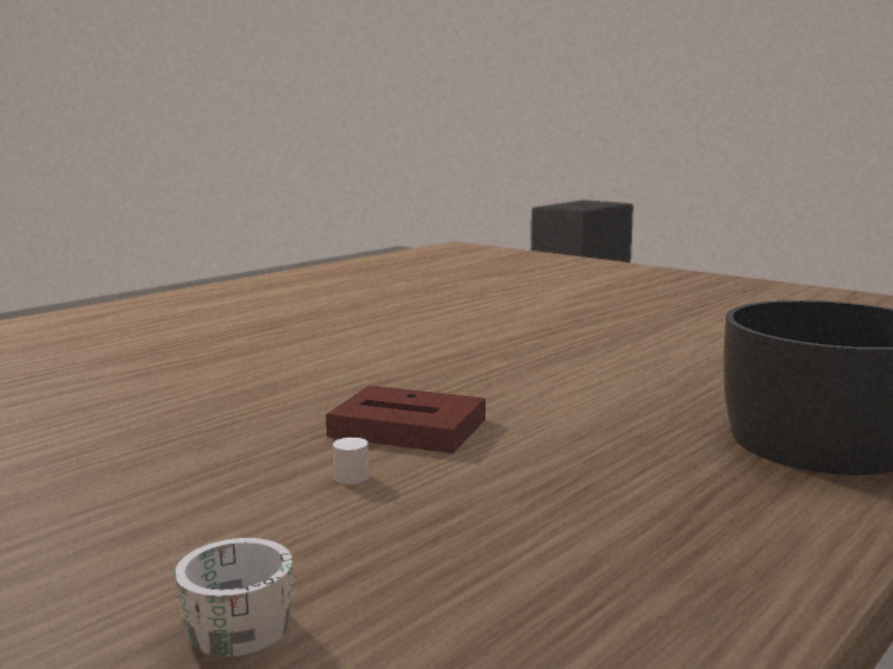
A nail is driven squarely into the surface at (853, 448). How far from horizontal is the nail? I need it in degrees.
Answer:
12 deg
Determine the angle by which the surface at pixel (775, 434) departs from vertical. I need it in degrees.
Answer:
12 deg
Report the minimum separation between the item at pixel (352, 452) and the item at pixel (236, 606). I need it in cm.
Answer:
10.2 centimeters
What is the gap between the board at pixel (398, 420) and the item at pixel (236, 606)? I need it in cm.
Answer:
15.3 centimeters
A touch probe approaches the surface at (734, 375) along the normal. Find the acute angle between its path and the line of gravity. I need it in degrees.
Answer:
86 deg
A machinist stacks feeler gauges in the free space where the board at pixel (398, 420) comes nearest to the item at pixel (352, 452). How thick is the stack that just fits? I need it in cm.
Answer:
3.6 centimeters
